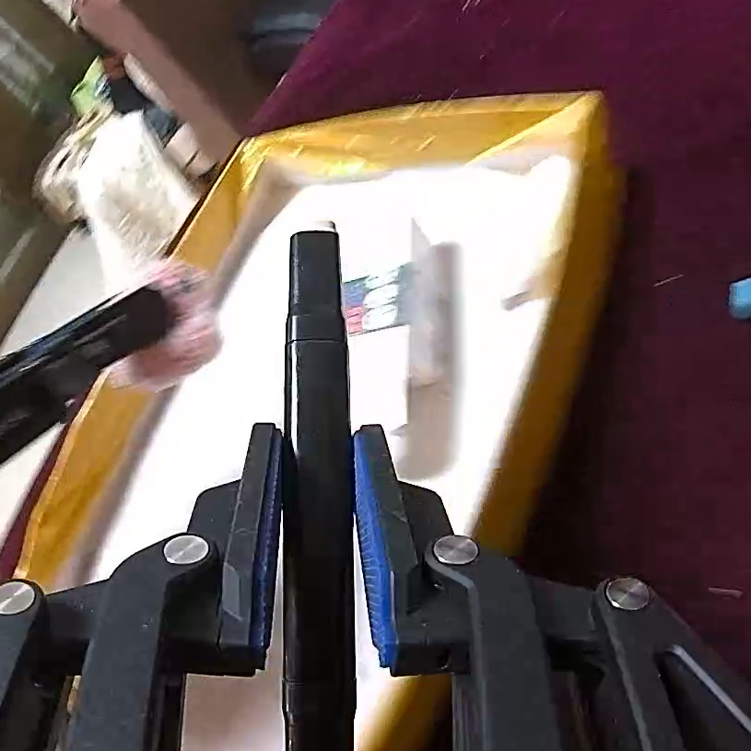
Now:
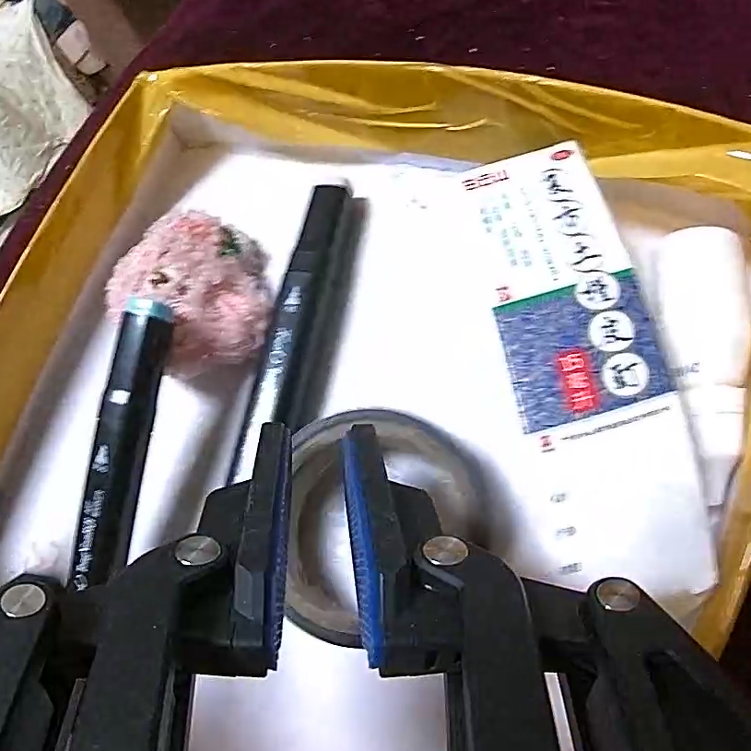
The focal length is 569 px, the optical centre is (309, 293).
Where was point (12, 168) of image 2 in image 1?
[133, 262]
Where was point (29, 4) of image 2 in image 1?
[138, 115]
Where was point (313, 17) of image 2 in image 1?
[353, 95]
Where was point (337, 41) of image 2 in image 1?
[368, 108]
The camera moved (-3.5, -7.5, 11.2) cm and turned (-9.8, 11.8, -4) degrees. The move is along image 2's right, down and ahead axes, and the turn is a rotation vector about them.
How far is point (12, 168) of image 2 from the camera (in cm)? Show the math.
Same point in image 1: (133, 262)
Lens distortion: too large to triangulate
Depth by eye ≈ 155.6 cm
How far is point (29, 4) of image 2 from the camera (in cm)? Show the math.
Same point in image 1: (138, 115)
Lens distortion: too large to triangulate
Depth by eye ≈ 126.9 cm
